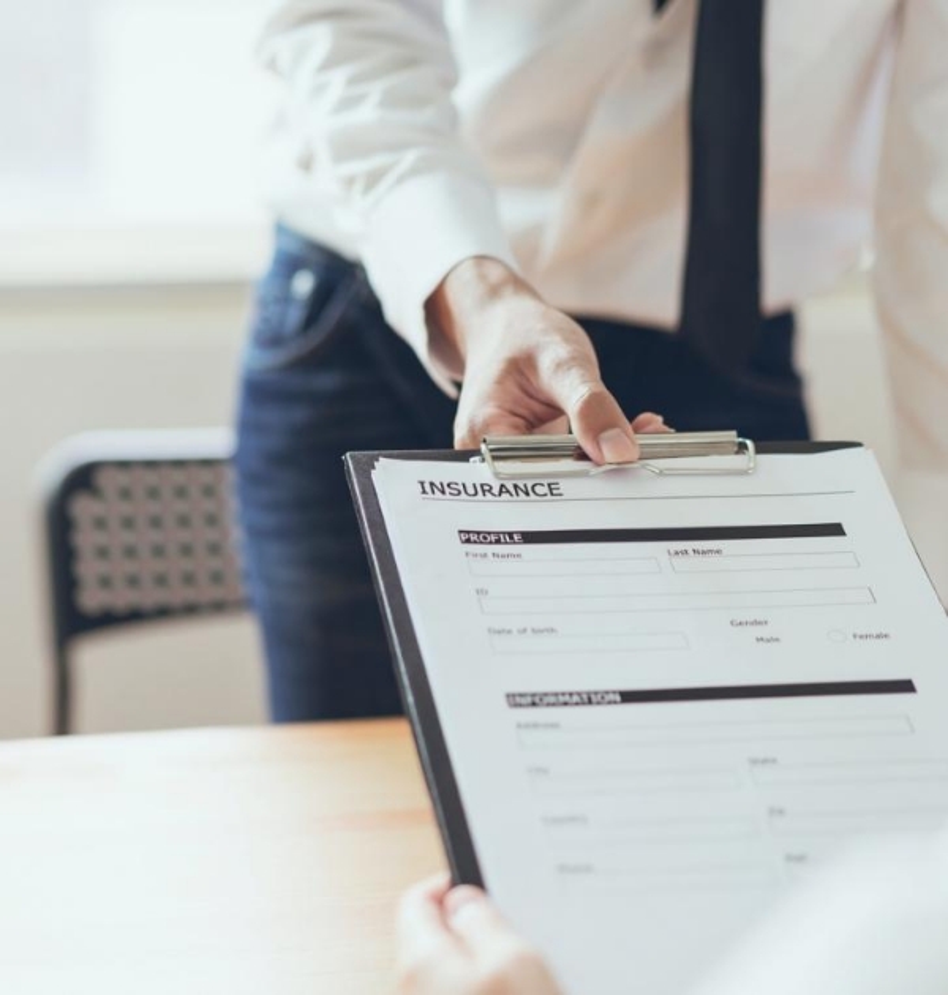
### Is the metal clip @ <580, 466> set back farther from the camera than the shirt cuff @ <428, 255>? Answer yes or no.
No

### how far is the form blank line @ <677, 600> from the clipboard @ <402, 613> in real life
12.1 centimetres

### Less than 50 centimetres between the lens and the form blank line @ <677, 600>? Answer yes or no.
No

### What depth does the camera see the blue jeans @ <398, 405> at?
147.5 centimetres

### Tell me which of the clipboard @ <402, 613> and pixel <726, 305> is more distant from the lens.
Pixel <726, 305>

